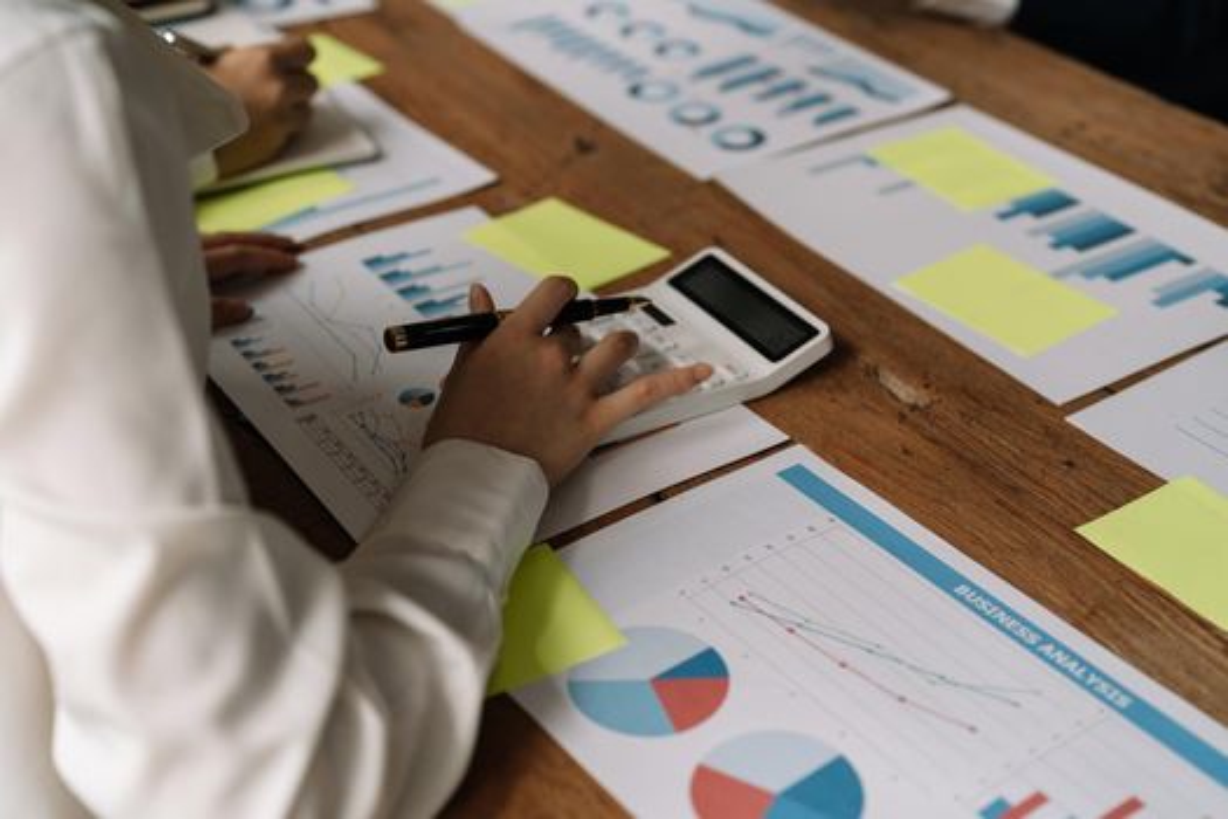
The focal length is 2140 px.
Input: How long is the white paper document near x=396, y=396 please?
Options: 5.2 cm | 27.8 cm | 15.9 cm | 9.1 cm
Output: 27.8 cm
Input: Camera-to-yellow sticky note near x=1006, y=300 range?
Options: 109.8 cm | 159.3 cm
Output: 109.8 cm
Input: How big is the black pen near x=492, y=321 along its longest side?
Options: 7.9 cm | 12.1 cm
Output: 12.1 cm
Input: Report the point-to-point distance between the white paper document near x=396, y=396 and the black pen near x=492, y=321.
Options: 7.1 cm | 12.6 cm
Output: 7.1 cm
